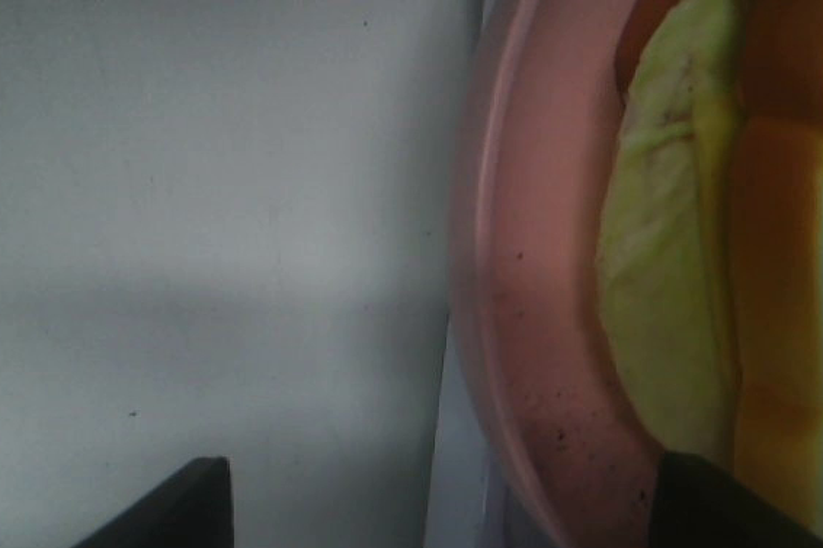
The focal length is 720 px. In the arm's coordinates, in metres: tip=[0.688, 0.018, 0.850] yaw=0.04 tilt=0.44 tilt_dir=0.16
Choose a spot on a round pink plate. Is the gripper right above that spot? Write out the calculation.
Round pink plate: at (551, 367)
Where the gripper would land: (282, 327)
Error right in the image ≈ 0.048 m
Error up in the image ≈ 0.003 m
Image right, in the arm's axes = (cos(yaw), sin(yaw)) = (cos(0.04), sin(0.04)) = (0.999, 0.040)
Image up, in the arm's axes = (-sin(yaw), cos(yaw)) = (-0.040, 0.999)
Move = error right × image right + error up × image up = 0.048 × (0.999, 0.040) + 0.003 × (-0.040, 0.999) = (0.048, 0.005) m
Goal = tip + move = (0.688, 0.018) + (0.048, 0.005) = (0.736, 0.023) m
Length of the move = √(0.048² + 0.005²) = 0.048 m
Lined up (within 0.02 m)? 0.048 ≥ 0.02, so no
